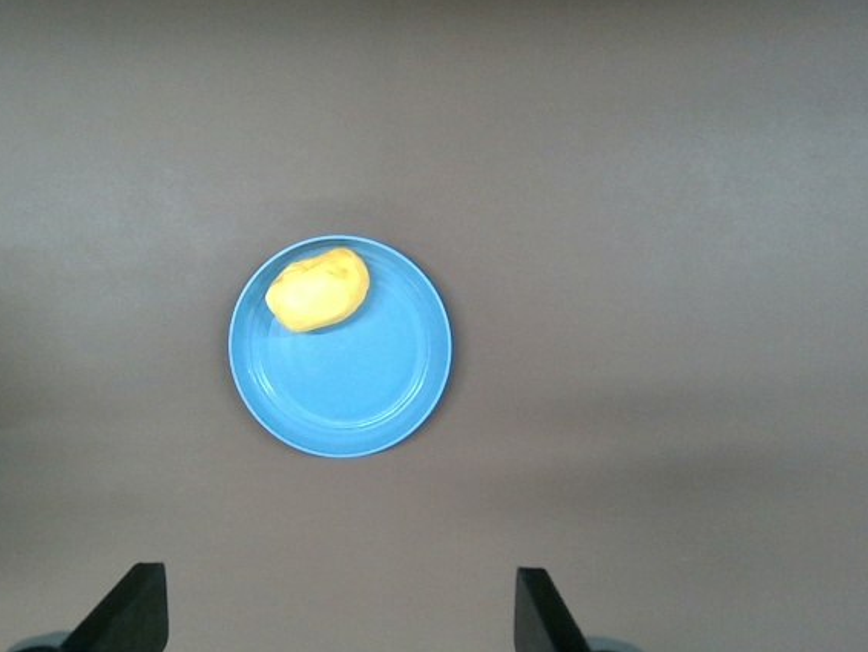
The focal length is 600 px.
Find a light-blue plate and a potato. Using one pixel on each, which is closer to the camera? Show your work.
Light-blue plate: at (345, 390), depth ≈ 55.1 cm
Potato: at (318, 290), depth ≈ 49.7 cm
Comparison: 49.7 < 55.1
Closer to the camera: potato
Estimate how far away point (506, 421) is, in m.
0.556
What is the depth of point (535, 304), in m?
0.543
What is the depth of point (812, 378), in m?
0.543
